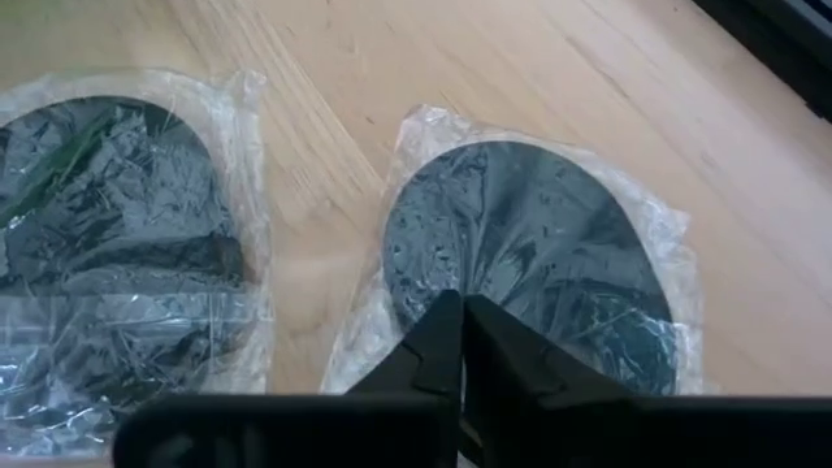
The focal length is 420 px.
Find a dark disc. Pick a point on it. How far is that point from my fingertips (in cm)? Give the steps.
Where the fingertips would meet: pixel (458, 307), depth ≈ 10.9 cm
Dark disc: pixel (510, 232), depth ≈ 12.5 cm
Ahead = object depth − fingertip depth = 12.5 − 10.9 = 1.6 cm
Right of the fingertips ≈ 1.7 cm
Down from the fingertips ≈ -2.0 cm
Total distance = √(ahead² + right² + down²) = √(1.6² + 1.7² + (-2.0)²) = 3.1 cm
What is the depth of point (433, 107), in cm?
14.2
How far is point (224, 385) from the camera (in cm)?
10.5
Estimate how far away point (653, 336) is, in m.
0.117
